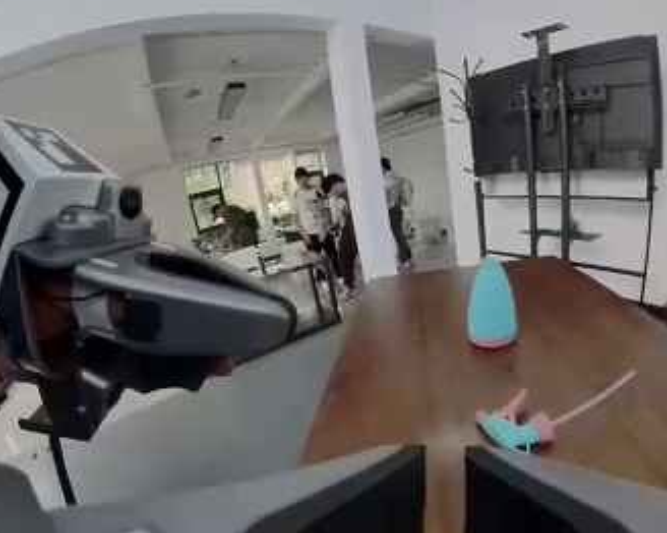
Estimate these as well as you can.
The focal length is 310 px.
range to the surface at (x=247, y=289) ... 17 centimeters
greater camera distance (the surface at (x=663, y=383), the surface at (x=621, y=173)) ... the surface at (x=621, y=173)
3D dist the surface at (x=621, y=173) to the surface at (x=582, y=220) ... 36 centimeters
